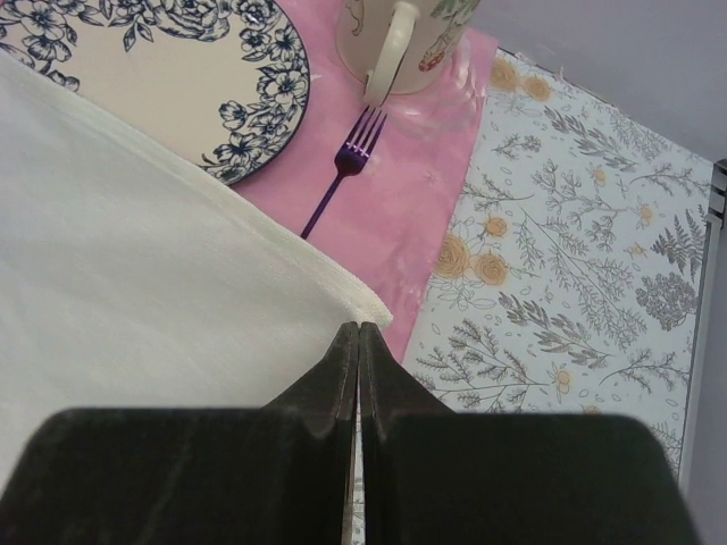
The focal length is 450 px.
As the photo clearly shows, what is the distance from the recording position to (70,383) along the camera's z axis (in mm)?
223

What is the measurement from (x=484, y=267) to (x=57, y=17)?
37.4 cm

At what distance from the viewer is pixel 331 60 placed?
380 millimetres

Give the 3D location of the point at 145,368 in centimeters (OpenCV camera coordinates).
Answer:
(-10.6, 4.4, 21.6)

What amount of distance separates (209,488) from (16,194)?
0.857 feet

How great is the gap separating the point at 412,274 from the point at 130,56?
269mm

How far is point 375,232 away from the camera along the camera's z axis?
1.133 feet

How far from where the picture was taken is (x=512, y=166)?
1.319 feet

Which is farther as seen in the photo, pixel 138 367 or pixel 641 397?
pixel 641 397

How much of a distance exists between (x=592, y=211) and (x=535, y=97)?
0.125 meters

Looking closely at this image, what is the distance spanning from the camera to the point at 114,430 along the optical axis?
0.107 feet

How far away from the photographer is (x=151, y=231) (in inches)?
8.56

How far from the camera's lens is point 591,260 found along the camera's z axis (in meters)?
0.395

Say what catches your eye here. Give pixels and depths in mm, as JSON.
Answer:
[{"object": "plate", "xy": [290, 85], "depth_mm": 349}]

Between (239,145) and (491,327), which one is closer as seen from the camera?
(239,145)

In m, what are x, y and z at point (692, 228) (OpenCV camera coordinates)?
(0.324, -0.048, 0.435)

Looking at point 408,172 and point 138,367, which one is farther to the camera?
point 408,172

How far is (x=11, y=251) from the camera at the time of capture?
0.223 m
